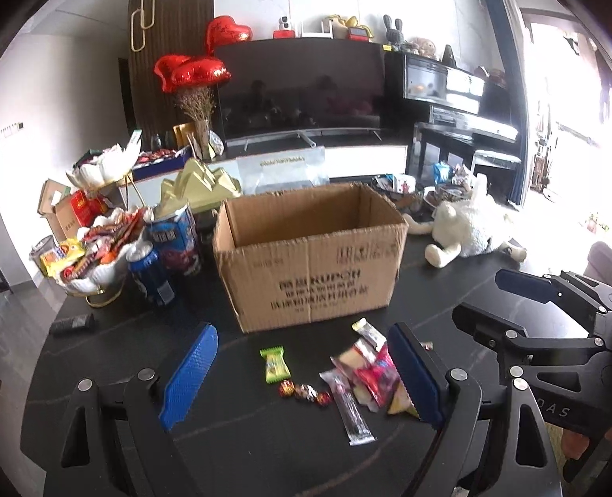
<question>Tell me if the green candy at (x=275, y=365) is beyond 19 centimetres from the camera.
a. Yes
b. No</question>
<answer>a</answer>
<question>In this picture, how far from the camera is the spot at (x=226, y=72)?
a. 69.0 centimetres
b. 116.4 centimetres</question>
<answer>b</answer>
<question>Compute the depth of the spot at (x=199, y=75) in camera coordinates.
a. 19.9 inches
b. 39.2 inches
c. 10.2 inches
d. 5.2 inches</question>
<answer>b</answer>
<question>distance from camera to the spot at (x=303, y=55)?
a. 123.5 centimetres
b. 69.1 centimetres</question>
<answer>a</answer>
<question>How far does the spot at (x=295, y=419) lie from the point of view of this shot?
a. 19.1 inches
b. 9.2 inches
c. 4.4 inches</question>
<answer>b</answer>
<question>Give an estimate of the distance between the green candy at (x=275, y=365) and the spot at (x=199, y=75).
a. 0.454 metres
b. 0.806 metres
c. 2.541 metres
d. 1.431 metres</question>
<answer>d</answer>
